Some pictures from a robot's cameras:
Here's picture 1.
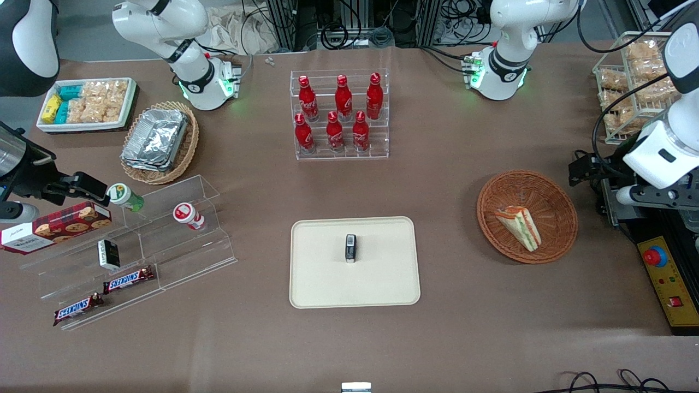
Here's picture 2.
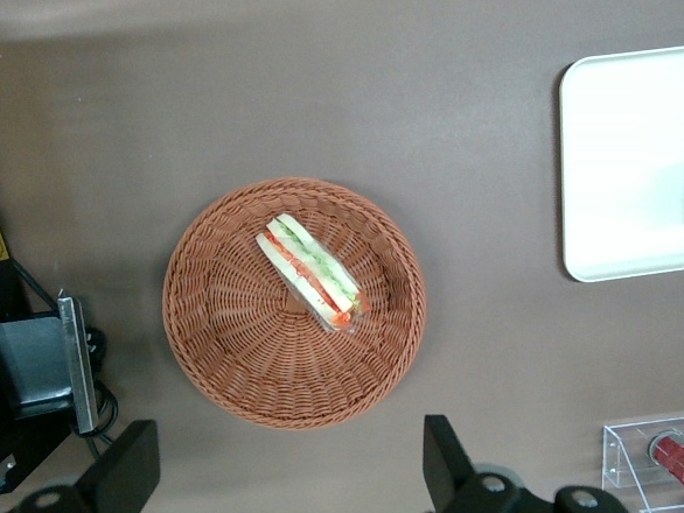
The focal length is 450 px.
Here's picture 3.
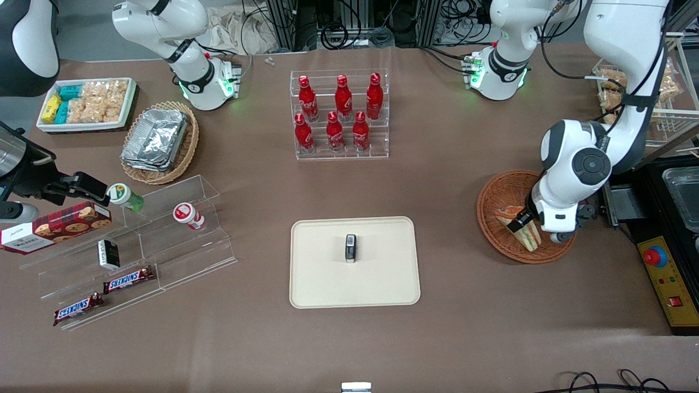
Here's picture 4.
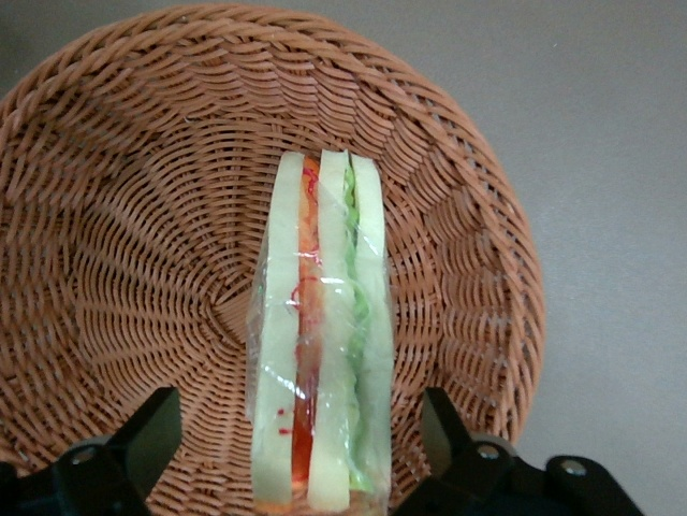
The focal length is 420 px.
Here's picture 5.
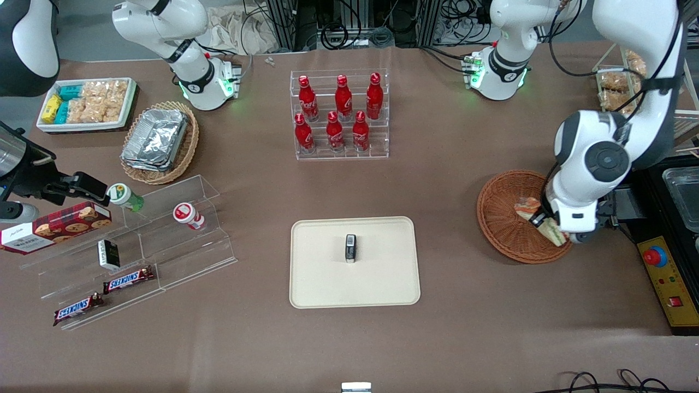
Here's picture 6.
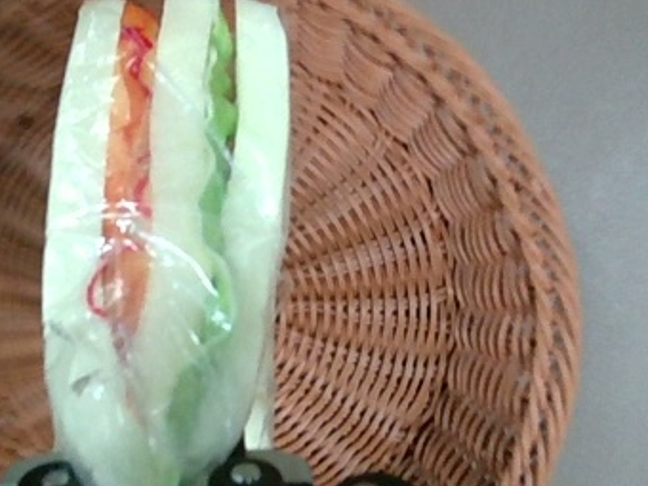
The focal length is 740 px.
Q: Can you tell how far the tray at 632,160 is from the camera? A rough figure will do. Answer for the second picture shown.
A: 54 cm.
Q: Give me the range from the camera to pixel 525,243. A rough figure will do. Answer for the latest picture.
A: 26 cm.
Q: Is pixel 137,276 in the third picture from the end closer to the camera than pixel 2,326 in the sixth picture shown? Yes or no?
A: Yes.
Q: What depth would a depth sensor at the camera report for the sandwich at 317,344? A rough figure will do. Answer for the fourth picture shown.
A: 14 cm.
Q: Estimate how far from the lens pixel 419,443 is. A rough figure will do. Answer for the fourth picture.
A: 14 cm.
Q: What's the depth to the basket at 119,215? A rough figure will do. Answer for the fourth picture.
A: 23 cm.
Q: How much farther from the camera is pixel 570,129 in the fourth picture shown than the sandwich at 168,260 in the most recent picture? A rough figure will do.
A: 10 cm.
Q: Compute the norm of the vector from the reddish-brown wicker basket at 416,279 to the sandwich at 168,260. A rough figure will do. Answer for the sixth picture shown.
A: 19 cm.
